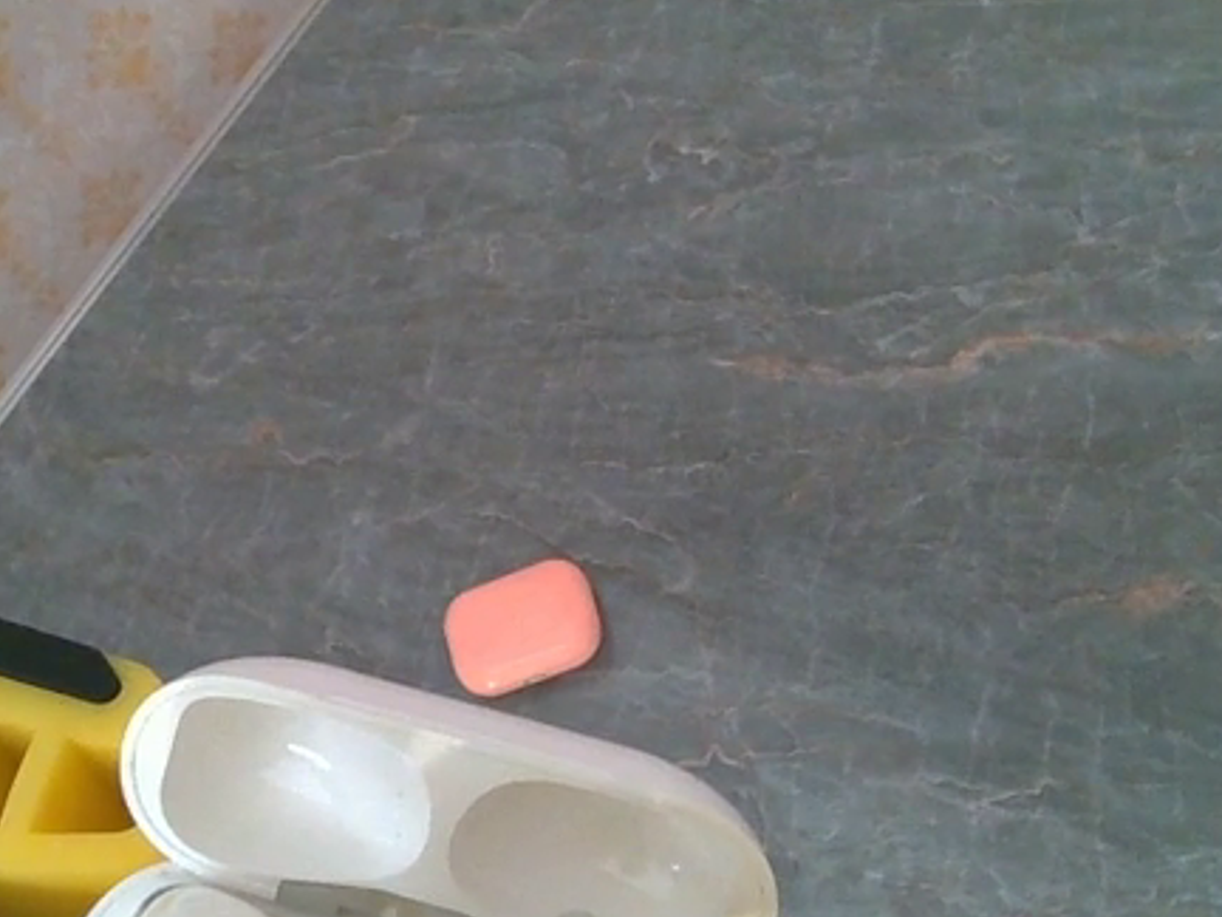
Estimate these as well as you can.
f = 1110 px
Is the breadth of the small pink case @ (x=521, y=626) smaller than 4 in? yes
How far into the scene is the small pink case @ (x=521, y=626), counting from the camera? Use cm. 42.4
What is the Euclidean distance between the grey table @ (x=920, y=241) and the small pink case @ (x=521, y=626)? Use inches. 9.0
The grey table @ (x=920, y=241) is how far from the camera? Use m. 0.451
